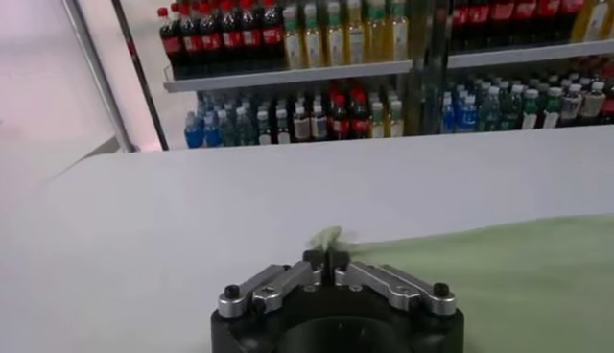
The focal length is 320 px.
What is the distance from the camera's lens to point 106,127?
1.98m

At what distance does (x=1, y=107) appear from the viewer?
189.6cm

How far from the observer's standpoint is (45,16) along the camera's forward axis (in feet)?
5.36

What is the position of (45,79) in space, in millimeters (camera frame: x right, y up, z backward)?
(-1503, 588, -1801)

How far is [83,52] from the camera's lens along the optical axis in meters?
1.73

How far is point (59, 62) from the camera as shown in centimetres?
175.4

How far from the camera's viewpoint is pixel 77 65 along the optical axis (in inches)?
69.62

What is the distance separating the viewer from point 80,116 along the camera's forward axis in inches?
75.96

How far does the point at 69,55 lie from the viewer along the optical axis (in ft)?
5.70

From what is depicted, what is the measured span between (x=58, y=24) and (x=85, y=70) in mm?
241

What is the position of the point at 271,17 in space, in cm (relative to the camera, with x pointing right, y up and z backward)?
(-9.5, 44.2, -85.0)

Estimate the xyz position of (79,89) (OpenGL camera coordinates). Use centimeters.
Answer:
(-133.6, 53.8, -183.7)

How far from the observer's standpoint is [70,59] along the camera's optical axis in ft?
5.74
